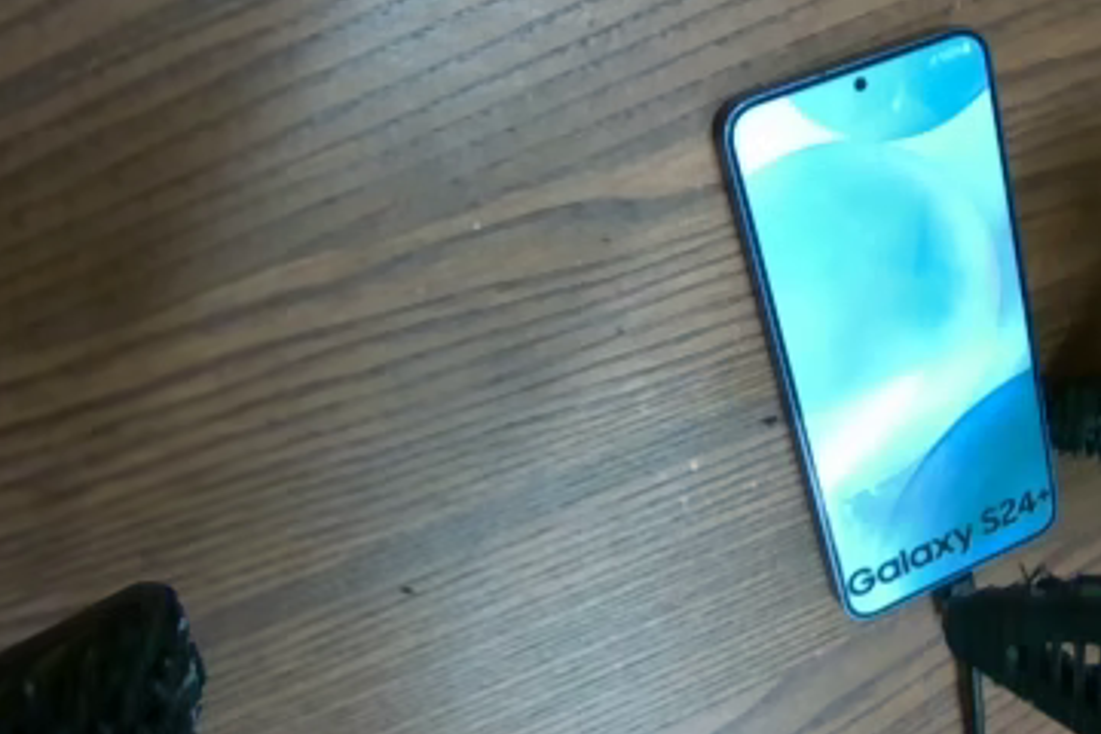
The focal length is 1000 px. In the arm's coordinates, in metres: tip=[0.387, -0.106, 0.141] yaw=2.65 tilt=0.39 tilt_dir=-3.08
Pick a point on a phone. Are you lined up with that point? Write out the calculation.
Phone: pixel (857, 148)
Going straight down, the gripper lands at: (462, 281)
Offset right in the picture ~ 0.098 m
Offset up in the picture ~ 0.030 m
Picture right, in the arm's axes = (cos(yaw), sin(yaw)) = (cos(2.65), sin(2.65)) = (-0.882, 0.472)
Picture up, in the arm's axes = (-sin(yaw), cos(yaw)) = (-0.472, -0.882)
Move = offset right * picture right + offset up * picture up = 0.098 * (-0.882, 0.472) + 0.030 * (-0.472, -0.882) = (-0.101, 0.020) m
Goal = tip + move = (0.387, -0.106) + (-0.101, 0.020) = (0.286, -0.086) m
Distance to move = sqrt((-0.101)**2 + 0.020**2) = 0.103 m
Lined up (within 0.02 m)? 0.103 >= 0.02, so no
